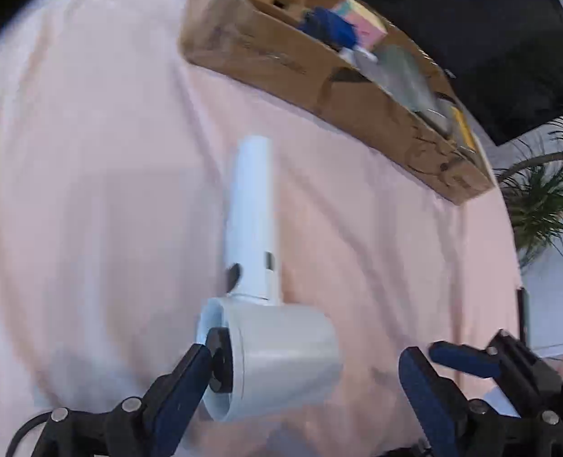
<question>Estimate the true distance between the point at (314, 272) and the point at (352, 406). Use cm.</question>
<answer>10.6 cm</answer>
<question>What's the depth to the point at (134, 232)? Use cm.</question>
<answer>14.3 cm</answer>
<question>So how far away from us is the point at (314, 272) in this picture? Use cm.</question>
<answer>19.4 cm</answer>
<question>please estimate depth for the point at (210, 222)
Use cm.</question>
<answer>16.9 cm</answer>
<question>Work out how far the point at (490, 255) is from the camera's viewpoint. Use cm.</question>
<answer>42.5 cm</answer>
